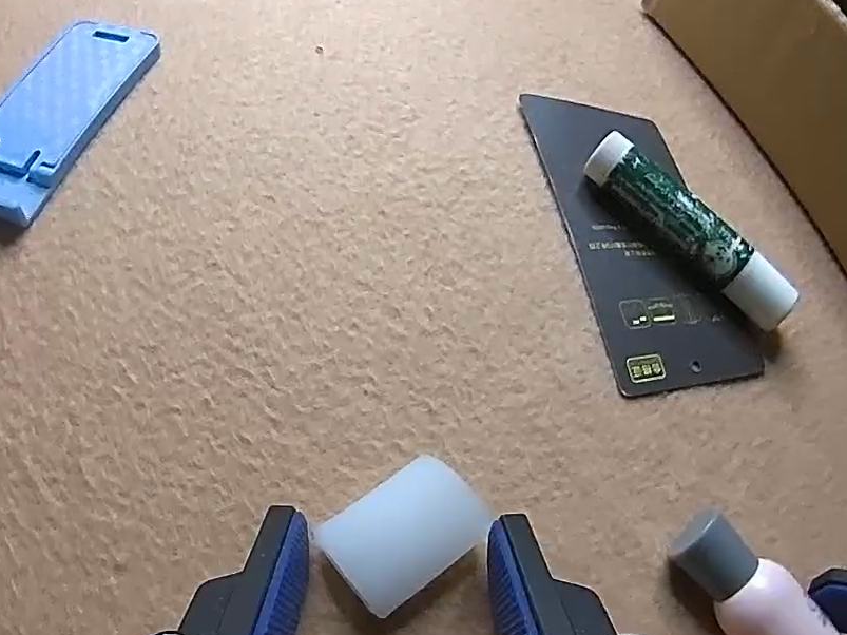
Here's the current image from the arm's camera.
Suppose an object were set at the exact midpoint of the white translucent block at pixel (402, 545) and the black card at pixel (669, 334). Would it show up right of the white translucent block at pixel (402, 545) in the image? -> yes
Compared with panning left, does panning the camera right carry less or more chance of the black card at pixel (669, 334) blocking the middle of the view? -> more
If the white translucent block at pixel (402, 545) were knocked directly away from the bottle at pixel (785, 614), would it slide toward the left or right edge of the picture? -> left
